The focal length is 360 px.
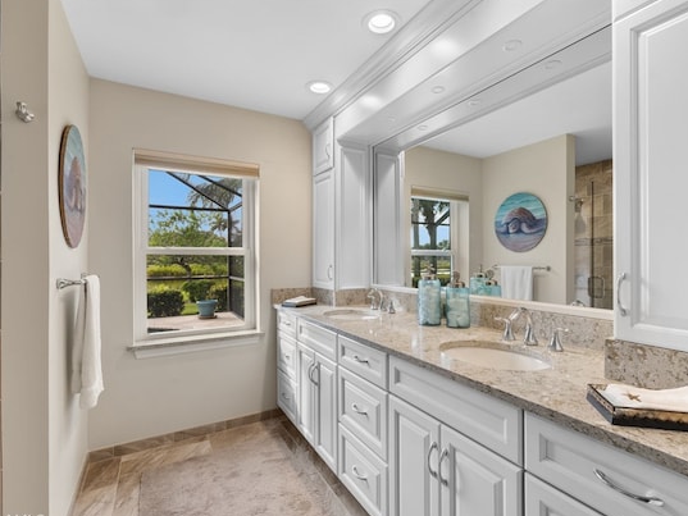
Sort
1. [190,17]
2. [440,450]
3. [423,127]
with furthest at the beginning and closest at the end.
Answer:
1. [423,127]
2. [190,17]
3. [440,450]

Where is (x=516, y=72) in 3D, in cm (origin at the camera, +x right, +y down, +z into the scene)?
(76, -81, 155)

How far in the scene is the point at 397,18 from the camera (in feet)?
5.49

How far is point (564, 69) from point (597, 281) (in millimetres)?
870

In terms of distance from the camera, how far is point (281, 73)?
88.6 inches

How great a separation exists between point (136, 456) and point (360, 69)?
9.15ft

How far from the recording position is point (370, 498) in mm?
1585

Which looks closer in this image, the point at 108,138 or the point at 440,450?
the point at 440,450

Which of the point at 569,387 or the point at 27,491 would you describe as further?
the point at 27,491

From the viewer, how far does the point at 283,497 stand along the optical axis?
1.91 metres

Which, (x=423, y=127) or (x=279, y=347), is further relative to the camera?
(x=279, y=347)

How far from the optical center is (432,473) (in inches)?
47.7

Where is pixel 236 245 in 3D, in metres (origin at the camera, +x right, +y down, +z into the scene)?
(-0.84, -0.10, 2.92)

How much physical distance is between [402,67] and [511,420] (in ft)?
5.58

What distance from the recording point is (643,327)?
89 cm

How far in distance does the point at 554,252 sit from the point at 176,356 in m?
2.44

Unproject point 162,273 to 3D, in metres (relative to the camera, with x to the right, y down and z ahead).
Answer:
(-1.29, 0.11, 2.69)

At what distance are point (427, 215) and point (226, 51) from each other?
1447 mm

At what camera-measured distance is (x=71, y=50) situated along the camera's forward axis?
1.91 metres

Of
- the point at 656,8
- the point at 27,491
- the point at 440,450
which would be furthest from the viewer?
the point at 27,491

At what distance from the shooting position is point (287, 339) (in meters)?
2.62

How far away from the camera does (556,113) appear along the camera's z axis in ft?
4.95

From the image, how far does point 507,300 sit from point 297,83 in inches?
72.5
